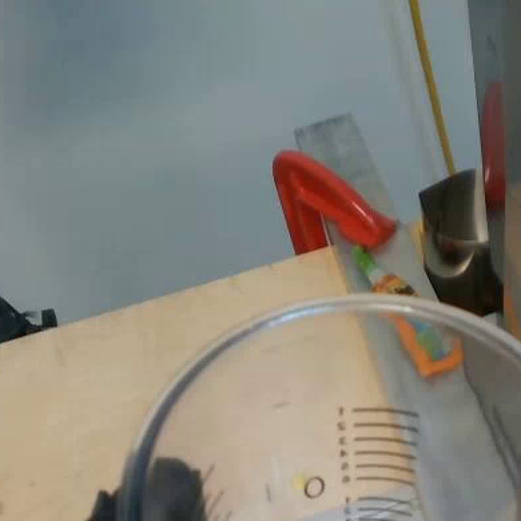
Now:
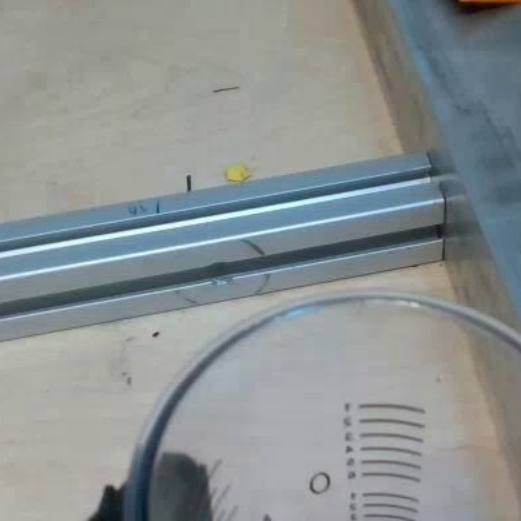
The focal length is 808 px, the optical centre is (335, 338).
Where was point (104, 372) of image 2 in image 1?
out of view
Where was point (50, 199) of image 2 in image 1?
hidden
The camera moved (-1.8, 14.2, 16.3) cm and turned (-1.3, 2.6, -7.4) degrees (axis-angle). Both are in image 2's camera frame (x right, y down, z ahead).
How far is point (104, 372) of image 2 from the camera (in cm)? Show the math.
Match in image 1: out of view, so can't triangulate
Depth by eye ≈ 27.7 cm
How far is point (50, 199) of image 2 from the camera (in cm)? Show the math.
Match in image 1: hidden, so can't triangulate
Depth by eye ≈ 33.8 cm
